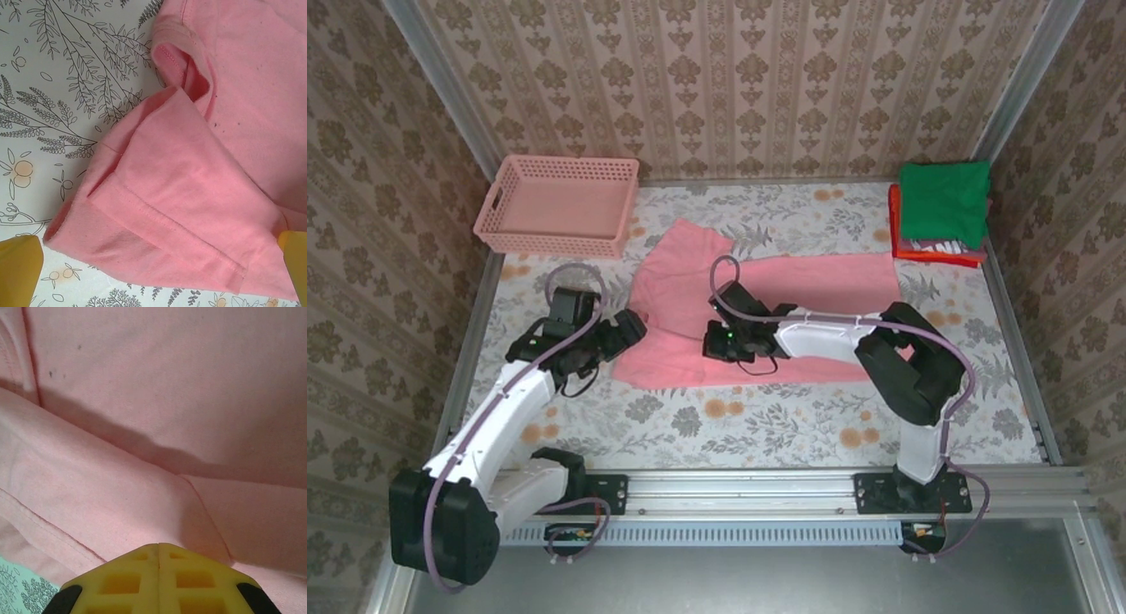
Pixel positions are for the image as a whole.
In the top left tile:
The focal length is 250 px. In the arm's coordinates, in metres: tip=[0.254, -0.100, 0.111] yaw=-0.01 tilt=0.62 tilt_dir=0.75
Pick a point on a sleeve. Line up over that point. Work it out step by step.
Sleeve: at (175, 192)
Spot straight below the gripper: (107, 202)
Offset right in the picture ~ 0.057 m
Offset up in the picture ~ 0.000 m
Picture right, in the arm's axes = (cos(yaw), sin(yaw)) = (cos(-0.01), sin(-0.01)) = (1.000, -0.010)
Picture up, in the arm's axes = (-sin(yaw), cos(yaw)) = (0.010, 1.000)
Move = offset right * picture right + offset up * picture up = 0.057 * (1.000, -0.010) + 0.000 * (0.010, 1.000) = (0.057, -0.001) m
Goal = tip + move = (0.254, -0.100) + (0.057, -0.001) = (0.311, -0.101) m
Length of the move = sqrt(0.057**2 + (-0.001)**2) = 0.057 m
Lined up to begin with (within 0.02 m)? 0.057 >= 0.02, so no
